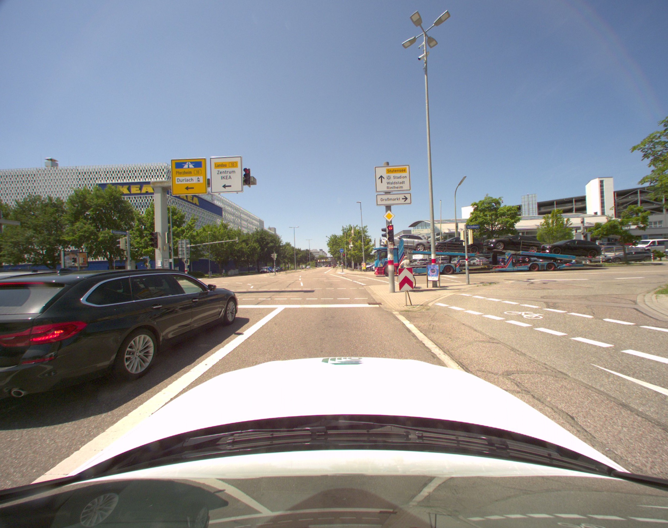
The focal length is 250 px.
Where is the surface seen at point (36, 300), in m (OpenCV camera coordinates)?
(-3.04, 0.38, 2.52)

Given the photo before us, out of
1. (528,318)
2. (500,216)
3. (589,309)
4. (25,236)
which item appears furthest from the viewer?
(25,236)

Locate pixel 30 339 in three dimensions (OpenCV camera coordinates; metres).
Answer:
(-3.03, 0.75, 2.45)

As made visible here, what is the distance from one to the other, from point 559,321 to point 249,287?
15499mm

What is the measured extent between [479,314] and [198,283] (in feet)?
23.5

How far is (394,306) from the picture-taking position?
333 inches

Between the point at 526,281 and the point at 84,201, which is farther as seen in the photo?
the point at 84,201

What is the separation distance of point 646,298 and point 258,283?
2103cm

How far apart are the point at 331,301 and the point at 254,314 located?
322 cm

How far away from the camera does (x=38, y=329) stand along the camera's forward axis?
242cm

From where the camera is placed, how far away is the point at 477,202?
27.2m

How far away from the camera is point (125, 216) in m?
52.2

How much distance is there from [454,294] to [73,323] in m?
11.4

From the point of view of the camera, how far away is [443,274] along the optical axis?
78.6 ft

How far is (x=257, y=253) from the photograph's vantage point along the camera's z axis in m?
75.1

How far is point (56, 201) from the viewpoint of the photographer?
53.0 meters

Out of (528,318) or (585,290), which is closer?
(528,318)

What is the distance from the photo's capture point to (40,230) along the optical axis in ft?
162

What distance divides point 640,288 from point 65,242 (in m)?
77.0

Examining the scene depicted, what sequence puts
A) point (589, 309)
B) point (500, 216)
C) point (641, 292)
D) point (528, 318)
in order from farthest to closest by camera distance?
1. point (500, 216)
2. point (641, 292)
3. point (589, 309)
4. point (528, 318)

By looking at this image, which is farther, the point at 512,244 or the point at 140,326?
the point at 512,244

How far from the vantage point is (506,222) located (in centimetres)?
2509

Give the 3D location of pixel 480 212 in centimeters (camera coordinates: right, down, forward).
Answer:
(1485, -521, 2619)
